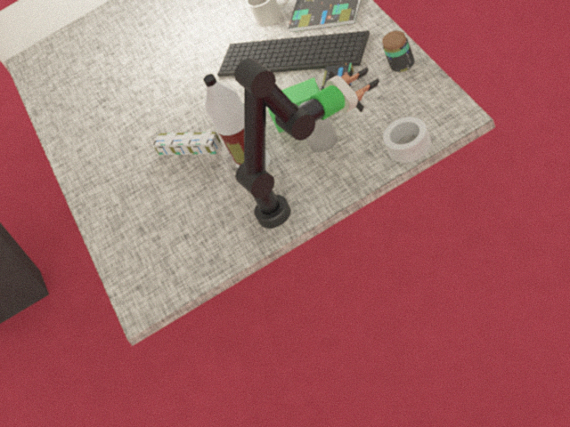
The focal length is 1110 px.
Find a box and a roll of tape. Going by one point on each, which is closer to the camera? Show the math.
Box: at (187, 143), depth ≈ 297.4 cm
Roll of tape: at (411, 148), depth ≈ 267.1 cm
Depths: 267.1 < 297.4
Answer: roll of tape
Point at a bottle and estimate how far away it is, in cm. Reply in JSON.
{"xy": [227, 116], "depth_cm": 271.4}
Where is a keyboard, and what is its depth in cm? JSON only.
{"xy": [297, 52], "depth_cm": 310.1}
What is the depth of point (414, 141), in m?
2.68
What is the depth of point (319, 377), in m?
3.17
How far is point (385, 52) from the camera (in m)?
2.89
